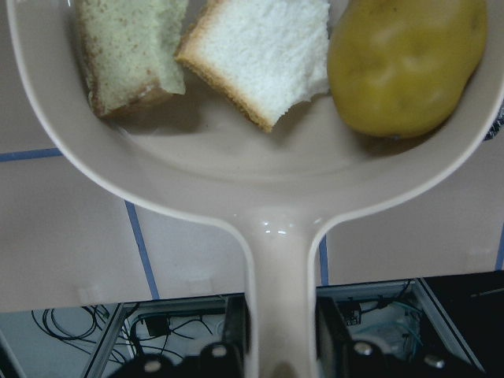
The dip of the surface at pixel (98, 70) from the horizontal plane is 11 degrees.
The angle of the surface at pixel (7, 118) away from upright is 90 degrees.
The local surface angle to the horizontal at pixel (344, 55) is 56 degrees.
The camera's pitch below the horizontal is 67 degrees.
